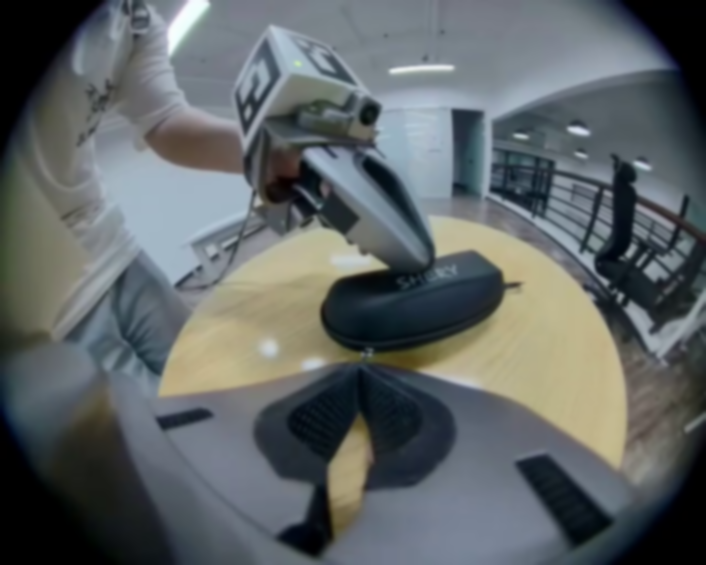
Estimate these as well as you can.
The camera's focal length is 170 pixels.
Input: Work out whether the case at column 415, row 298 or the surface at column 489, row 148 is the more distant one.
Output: The surface at column 489, row 148
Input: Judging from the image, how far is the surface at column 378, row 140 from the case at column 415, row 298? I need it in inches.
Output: ~193.8 in
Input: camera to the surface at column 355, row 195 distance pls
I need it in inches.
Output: ~4.2 in
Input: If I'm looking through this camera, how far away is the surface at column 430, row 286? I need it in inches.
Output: ~4.8 in
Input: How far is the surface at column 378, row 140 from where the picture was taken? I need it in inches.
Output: ~138.3 in
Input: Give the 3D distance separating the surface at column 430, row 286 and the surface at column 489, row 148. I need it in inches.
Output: ~203.3 in
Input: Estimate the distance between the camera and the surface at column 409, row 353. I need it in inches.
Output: ~5.1 in
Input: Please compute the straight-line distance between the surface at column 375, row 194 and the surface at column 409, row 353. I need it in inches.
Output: ~5.0 in
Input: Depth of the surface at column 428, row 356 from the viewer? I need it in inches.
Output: ~4.9 in
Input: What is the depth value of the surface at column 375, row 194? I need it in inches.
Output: ~4.4 in
